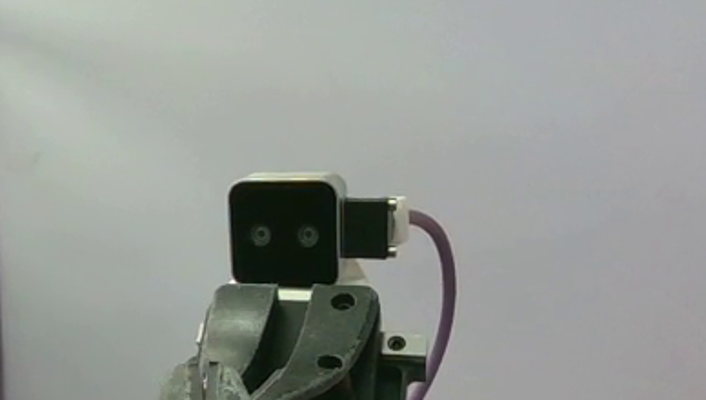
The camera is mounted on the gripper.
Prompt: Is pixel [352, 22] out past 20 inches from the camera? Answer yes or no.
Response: yes

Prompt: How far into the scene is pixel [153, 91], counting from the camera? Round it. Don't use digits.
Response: twenty-eight inches

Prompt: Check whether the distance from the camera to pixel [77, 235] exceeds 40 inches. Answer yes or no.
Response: no

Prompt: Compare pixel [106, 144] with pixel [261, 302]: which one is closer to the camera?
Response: pixel [261, 302]

